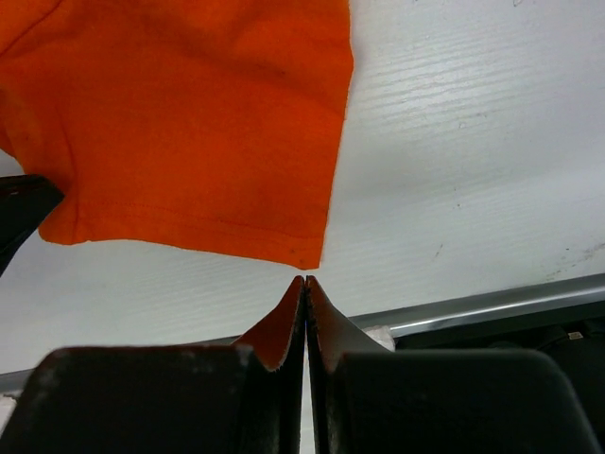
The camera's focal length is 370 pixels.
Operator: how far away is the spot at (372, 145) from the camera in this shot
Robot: 0.172m
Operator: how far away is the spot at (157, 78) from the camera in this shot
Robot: 0.156m
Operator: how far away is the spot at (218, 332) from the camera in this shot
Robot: 0.239m
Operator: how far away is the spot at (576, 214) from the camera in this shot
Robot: 0.187m
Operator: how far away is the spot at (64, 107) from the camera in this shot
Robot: 0.163m
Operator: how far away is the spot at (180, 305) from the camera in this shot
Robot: 0.228m
